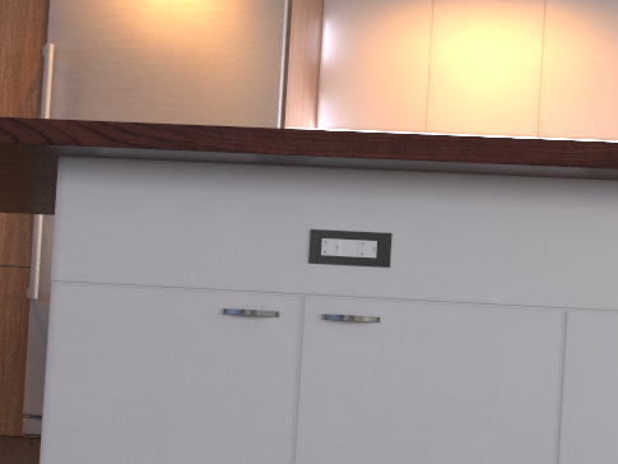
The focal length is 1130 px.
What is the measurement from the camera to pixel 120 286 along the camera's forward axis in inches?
91.6

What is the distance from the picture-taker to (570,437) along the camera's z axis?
2.10 m

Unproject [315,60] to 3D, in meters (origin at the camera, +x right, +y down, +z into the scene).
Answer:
(0.03, -0.73, 5.00)

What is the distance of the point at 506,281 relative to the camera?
217cm

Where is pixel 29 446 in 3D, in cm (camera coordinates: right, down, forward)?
(-111, 86, 462)

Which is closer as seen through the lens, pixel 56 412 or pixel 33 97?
pixel 56 412

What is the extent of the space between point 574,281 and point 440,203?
0.30 metres

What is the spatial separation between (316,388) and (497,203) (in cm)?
51

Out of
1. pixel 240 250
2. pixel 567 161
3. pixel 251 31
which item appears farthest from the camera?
pixel 251 31

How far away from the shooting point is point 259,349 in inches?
88.7

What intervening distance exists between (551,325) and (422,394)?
284 mm

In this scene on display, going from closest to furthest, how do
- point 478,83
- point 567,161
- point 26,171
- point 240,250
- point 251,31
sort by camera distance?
point 567,161
point 240,250
point 26,171
point 251,31
point 478,83

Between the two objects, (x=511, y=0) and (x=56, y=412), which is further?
(x=511, y=0)

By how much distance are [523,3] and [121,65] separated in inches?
67.2

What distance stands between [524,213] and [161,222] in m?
0.72

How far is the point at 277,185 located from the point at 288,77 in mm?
2314

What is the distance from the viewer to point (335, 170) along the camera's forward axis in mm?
2264

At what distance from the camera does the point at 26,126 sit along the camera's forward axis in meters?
2.28

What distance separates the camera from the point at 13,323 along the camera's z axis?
4.64m

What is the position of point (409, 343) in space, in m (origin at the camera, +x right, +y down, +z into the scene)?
(0.20, 0.22, 2.19)

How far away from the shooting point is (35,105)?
473 centimetres

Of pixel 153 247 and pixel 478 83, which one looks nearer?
pixel 153 247

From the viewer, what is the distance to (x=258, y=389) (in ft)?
7.36
